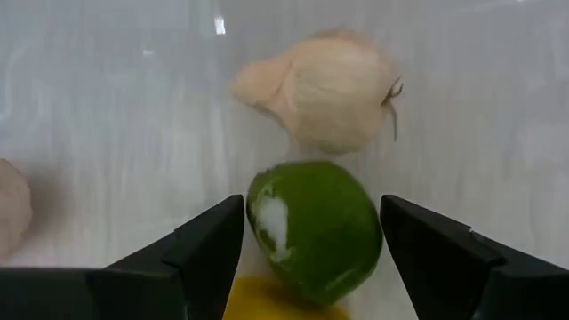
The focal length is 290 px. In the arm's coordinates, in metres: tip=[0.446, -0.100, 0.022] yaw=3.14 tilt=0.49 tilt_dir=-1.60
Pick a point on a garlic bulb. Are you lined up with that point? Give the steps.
Garlic bulb: pixel (16, 213)
Going straight down, the gripper lands at: (313, 212)
Gap right in the image ≈ -0.116 m
Gap up in the image ≈ 0.001 m
Image right, in the arm's axes = (cos(yaw), sin(yaw)) = (cos(3.14), sin(3.14)) = (-1.000, 0.002)
Image up, in the arm's axes = (-sin(yaw), cos(yaw)) = (-0.002, -1.000)
Move = gap right * image right + gap up * image up = -0.116 * (-1.000, 0.002) + 0.001 * (-0.002, -1.000) = (0.116, -0.001) m
New position = tip + move = (0.446, -0.100) + (0.116, -0.001) = (0.562, -0.101) m
Length of the move = sqrt(0.116^2 + (-0.001)^2) = 0.116 m
Lined up (within 0.02 m)? 0.116 >= 0.02, so no
